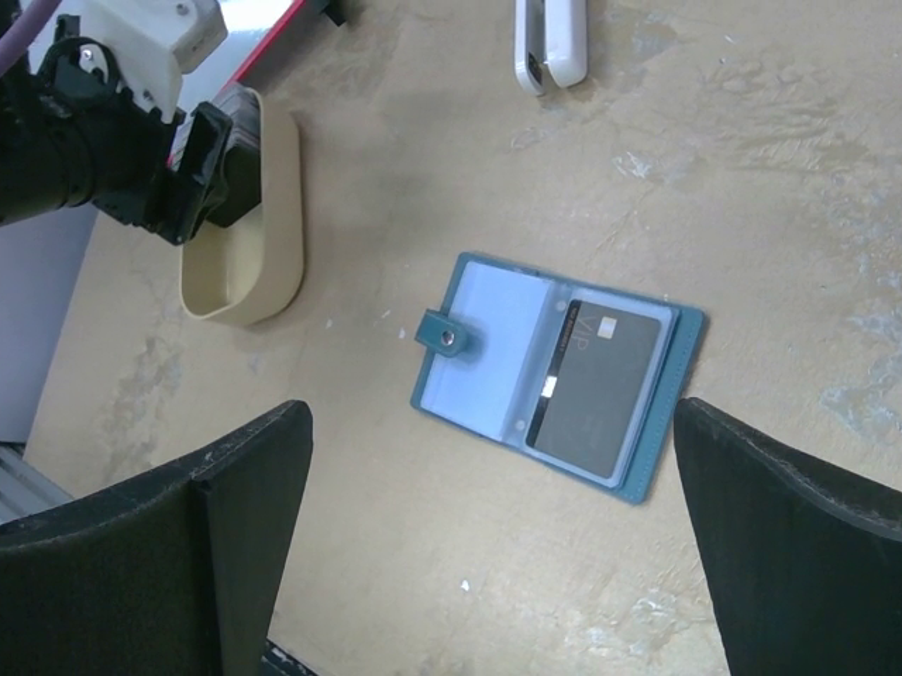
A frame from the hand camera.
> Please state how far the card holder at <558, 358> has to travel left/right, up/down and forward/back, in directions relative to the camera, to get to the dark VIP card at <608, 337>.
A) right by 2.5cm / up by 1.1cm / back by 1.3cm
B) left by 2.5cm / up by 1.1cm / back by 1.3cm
A) right by 2.5cm / up by 1.1cm / back by 1.3cm
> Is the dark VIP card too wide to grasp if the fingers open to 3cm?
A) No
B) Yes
B) Yes
